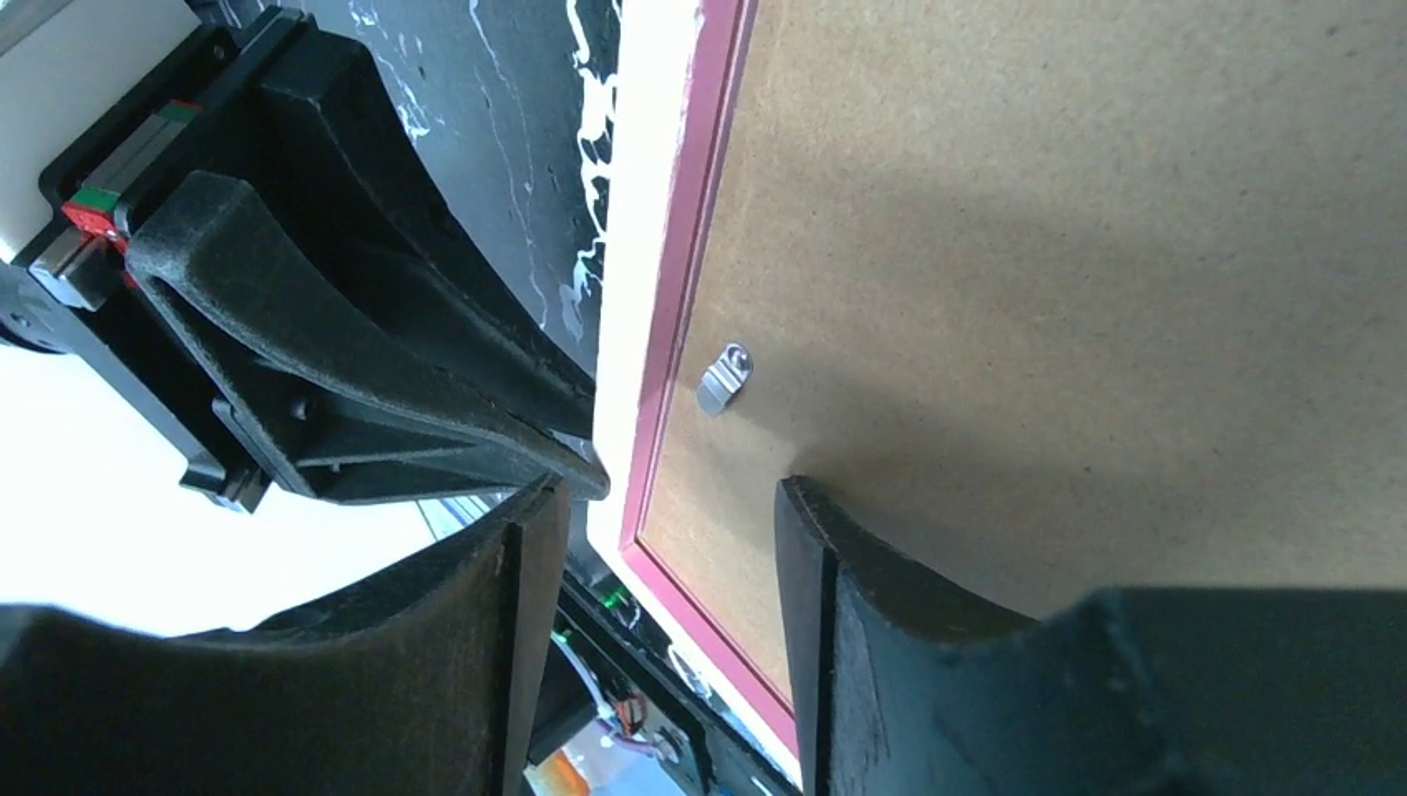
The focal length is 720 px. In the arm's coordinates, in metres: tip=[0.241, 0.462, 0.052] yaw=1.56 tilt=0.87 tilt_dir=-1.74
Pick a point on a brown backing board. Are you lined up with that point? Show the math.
Brown backing board: pixel (1052, 281)
Where the gripper would land, going straight down: (738, 443)
Gap right in the image ≈ 0.049 m
Gap up in the image ≈ 0.066 m
Image right, in the arm's axes = (cos(yaw), sin(yaw)) = (cos(1.56), sin(1.56)) = (0.011, 1.000)
Image up, in the arm's axes = (-sin(yaw), cos(yaw)) = (-1.000, 0.011)
Move = gap right × image right + gap up × image up = 0.049 × (0.011, 1.000) + 0.066 × (-1.000, 0.011) = (-0.065, 0.050) m
New position = tip + move = (0.241, 0.462) + (-0.065, 0.050) = (0.176, 0.512) m
Distance to move = √((-0.065)² + 0.050²) = 0.082 m
Lined up (within 0.02 m)? 0.082 ≥ 0.02, so no
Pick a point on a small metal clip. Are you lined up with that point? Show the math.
Small metal clip: pixel (725, 377)
Where the gripper would land, going straight down: (738, 443)
Gap right in the image ≈ -0.003 m
Gap up in the image ≈ 0.018 m
Image right, in the arm's axes = (cos(yaw), sin(yaw)) = (cos(1.56), sin(1.56)) = (0.011, 1.000)
Image up, in the arm's axes = (-sin(yaw), cos(yaw)) = (-1.000, 0.011)
Move = gap right × image right + gap up × image up = -0.003 × (0.011, 1.000) + 0.018 × (-1.000, 0.011) = (-0.018, -0.003) m
New position = tip + move = (0.241, 0.462) + (-0.018, -0.003) = (0.223, 0.459) m
Distance to move = √((-0.018)² + (-0.003)²) = 0.018 m
Lined up (within 0.02 m)? 0.018 < 0.02, so yes
